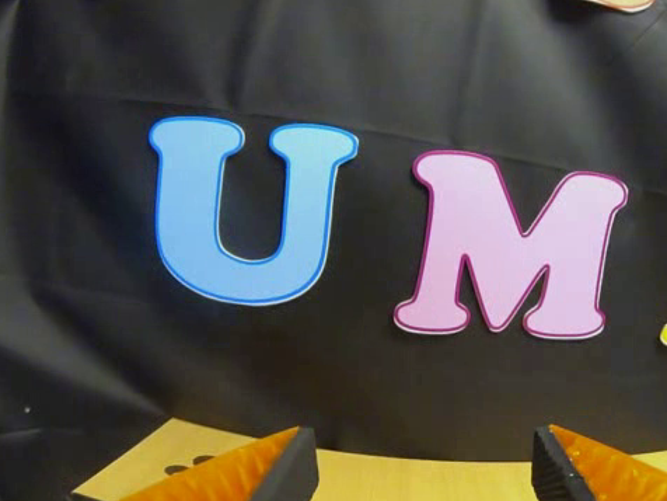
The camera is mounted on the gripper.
(1) For this image, determine the depth of the surface at (111,396). In cm, please. A rough figure will do.
Solution: About 77cm
(2) The surface at (111,396) from the surface at (484,286), distance in cm? A rough figure will do.
Solution: About 74cm
(3) If I'm looking through this camera, how far away is the surface at (212,76) in cm? A rough figure will do.
Solution: About 66cm
(4) What's the distance to the surface at (526,281) from the camera position in cm? A rough figure will do.
Solution: About 65cm
